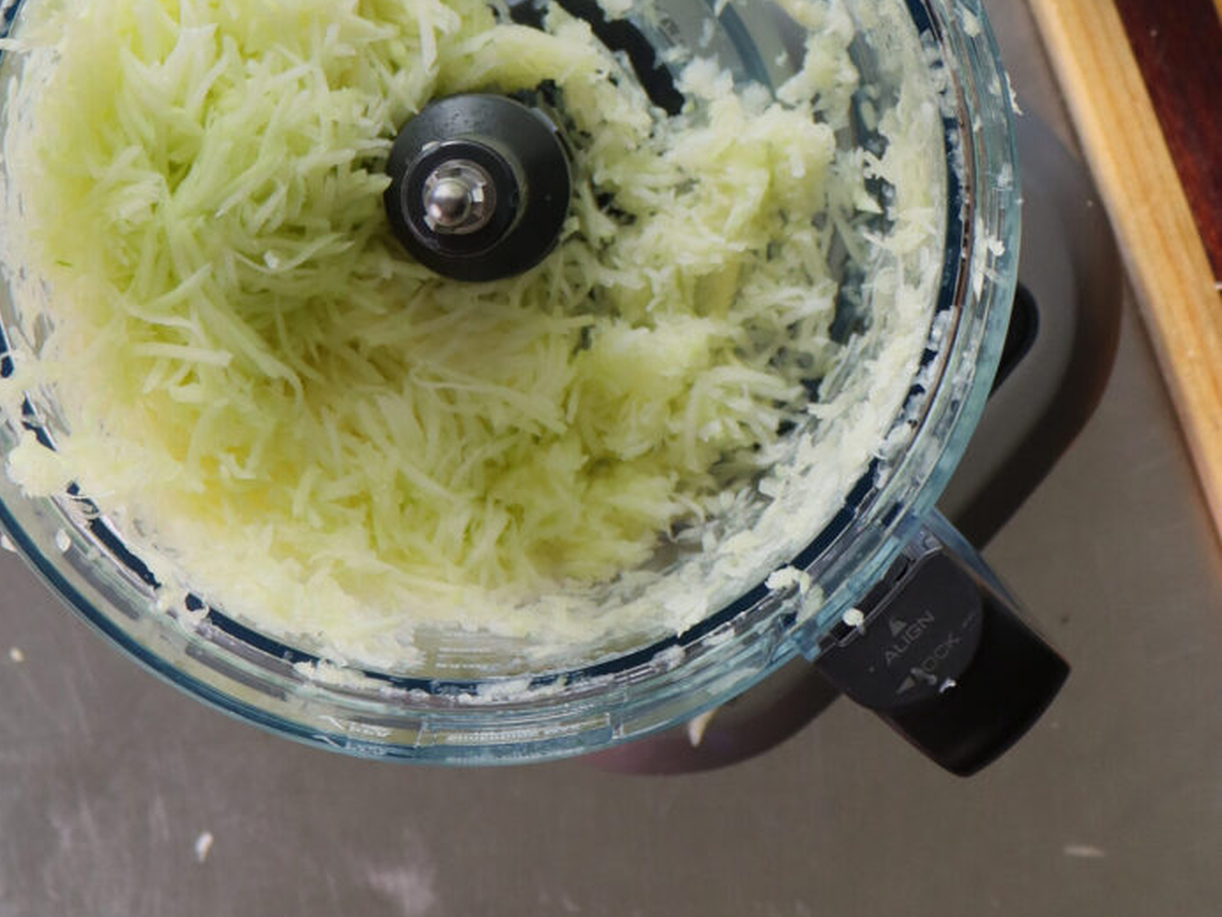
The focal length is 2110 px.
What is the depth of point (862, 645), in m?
0.349
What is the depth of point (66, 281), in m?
0.365
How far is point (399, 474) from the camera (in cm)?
37.2
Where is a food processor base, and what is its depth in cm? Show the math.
Position in the image: (996, 447)
Edges: (714, 767), (1111, 235)
Size in the image = √((1111 − 714)² + (767 − 235)²) = 664 px
Actual size ≈ 13.2 cm
Depth = focal length × actual size ÷ size in the image = 2110 × 13.2 ÷ 664 = 41.9 cm
